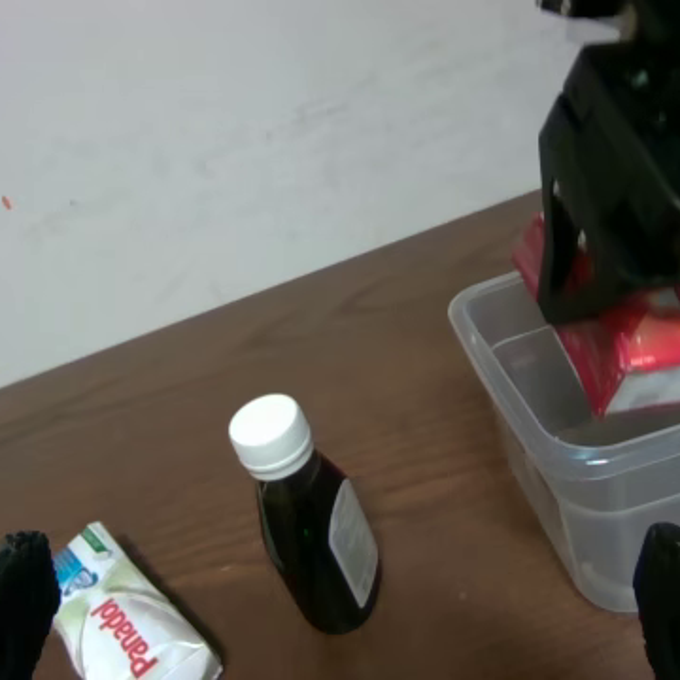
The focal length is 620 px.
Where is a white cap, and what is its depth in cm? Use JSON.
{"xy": [271, 427], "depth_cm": 23.7}
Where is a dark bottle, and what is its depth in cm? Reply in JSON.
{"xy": [320, 544], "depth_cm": 25.2}
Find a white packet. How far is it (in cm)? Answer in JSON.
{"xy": [127, 633], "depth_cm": 27.6}
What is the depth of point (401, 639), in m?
0.269
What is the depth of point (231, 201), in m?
0.577
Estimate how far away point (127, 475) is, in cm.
43.5
